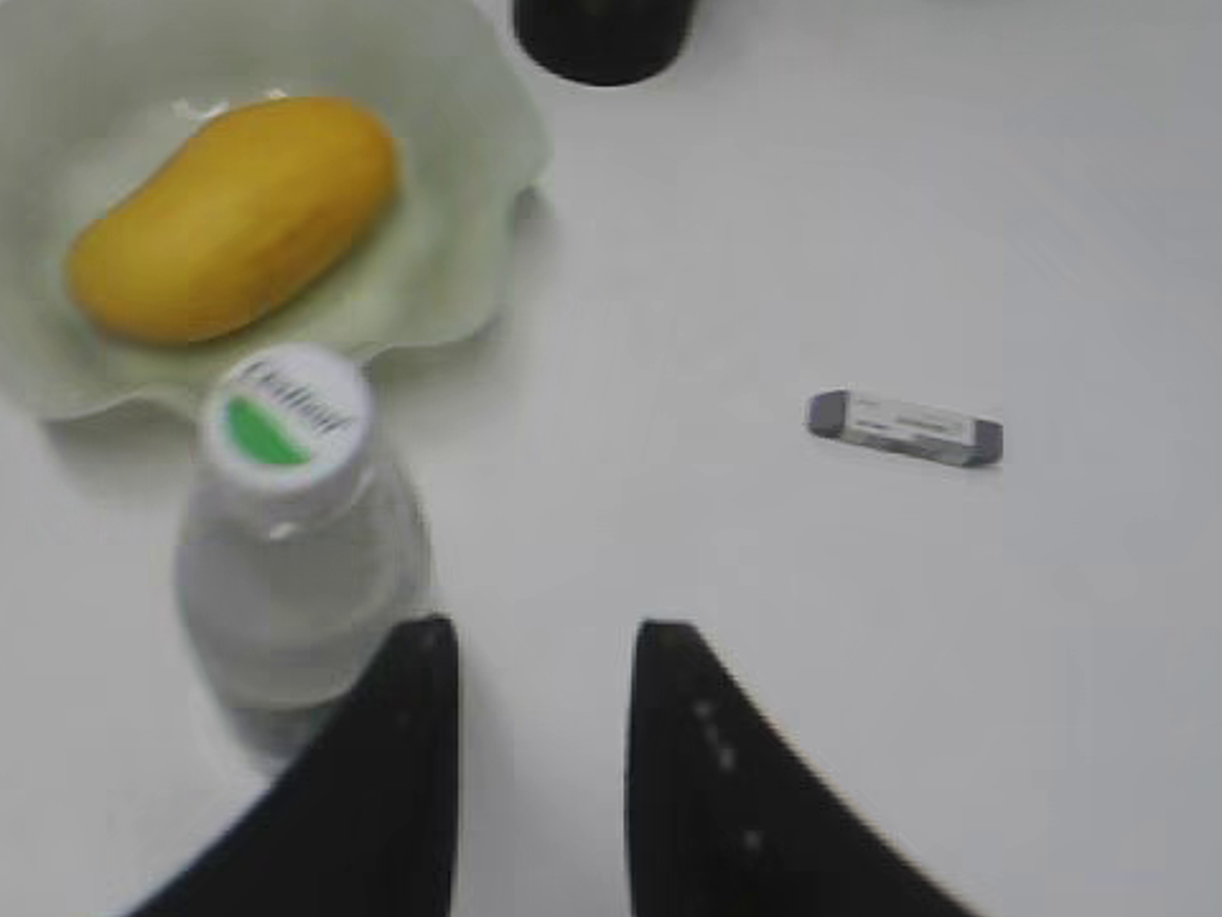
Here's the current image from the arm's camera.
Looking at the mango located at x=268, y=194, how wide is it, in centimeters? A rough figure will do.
6 cm
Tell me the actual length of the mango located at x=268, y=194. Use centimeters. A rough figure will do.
12 cm
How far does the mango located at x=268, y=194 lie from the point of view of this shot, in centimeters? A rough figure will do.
42 cm
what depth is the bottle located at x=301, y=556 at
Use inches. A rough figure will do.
10 in
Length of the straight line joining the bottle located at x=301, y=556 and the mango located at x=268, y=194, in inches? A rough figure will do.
7 in
